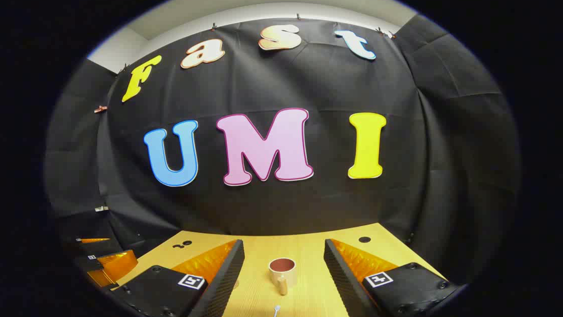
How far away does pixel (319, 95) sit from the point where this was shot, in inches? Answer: 22.9 in
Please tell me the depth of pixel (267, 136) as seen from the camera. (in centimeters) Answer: 59.1 cm
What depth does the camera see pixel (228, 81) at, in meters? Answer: 0.568 m
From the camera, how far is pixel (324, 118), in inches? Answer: 23.3 in
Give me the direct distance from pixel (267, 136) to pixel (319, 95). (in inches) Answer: 10.7 in
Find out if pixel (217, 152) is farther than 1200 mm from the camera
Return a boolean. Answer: false
